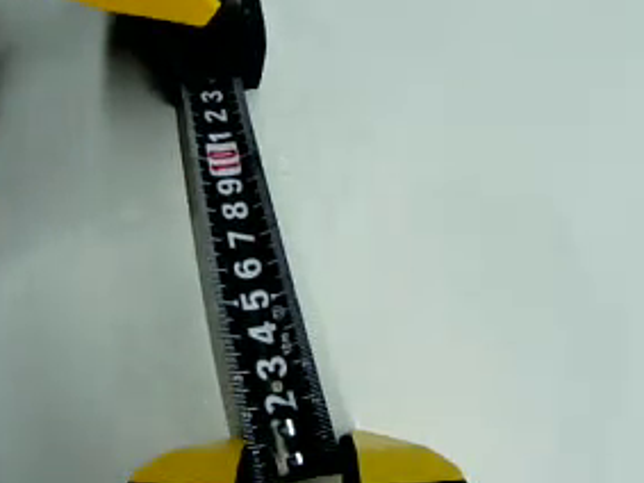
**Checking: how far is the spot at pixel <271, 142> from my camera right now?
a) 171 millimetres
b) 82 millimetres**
a

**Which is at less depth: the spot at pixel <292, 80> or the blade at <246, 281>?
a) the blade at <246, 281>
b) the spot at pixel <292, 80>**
a

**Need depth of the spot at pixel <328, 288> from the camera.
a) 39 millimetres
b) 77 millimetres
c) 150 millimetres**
c

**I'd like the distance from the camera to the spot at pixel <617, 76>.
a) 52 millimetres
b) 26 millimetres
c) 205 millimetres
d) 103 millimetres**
c

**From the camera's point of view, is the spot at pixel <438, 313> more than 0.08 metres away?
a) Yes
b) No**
a

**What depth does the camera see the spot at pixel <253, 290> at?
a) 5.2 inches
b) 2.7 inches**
a

